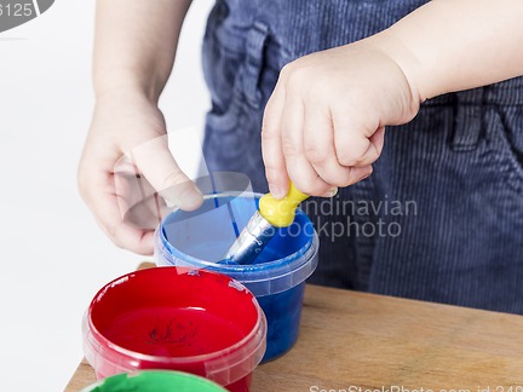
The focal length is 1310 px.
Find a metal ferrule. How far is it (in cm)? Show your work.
Location: (251, 241)
Endpoints: (233, 261), (266, 220)
Size in pixels = sqrt((266 - 233)^2 + (261 - 220)^2) = 53 px
Physical size: about 2.3 cm
Depth = focal length * physical size / size in pixels = 1310 * 2.3 / 53 = 56.8 cm
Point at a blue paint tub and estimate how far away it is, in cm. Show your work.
Location: (256, 276)
Endpoints: (177, 209), (303, 298)
Size in pixels = sqrt((303 - 177)^2 + (298 - 209)^2) = 154 px
Physical size: about 6.7 cm
Depth = focal length * physical size / size in pixels = 1310 * 6.7 / 154 = 57.0 cm
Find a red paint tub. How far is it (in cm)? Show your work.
Location: (177, 326)
Endpoints: (85, 318), (264, 335)
Size in pixels = sqrt((264 - 85)^2 + (335 - 318)^2) = 180 px
Physical size: about 7.1 cm
Depth = focal length * physical size / size in pixels = 1310 * 7.1 / 180 = 51.7 cm
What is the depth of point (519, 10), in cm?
54.5
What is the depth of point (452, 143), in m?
0.65
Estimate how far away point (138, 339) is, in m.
0.51
